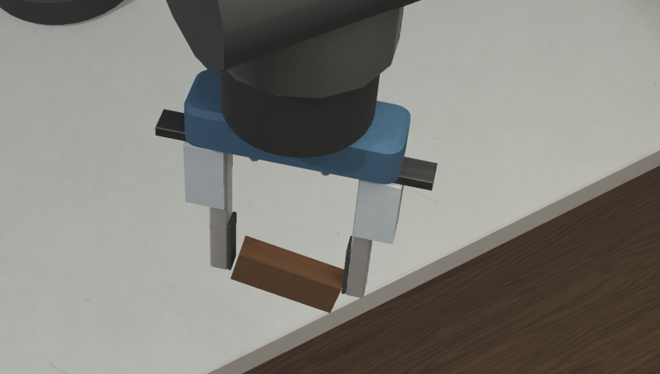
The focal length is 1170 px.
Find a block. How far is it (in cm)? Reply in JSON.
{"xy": [288, 274], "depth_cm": 61.4}
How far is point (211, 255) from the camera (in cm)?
61.8
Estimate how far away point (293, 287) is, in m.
0.621
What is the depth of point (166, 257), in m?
0.888
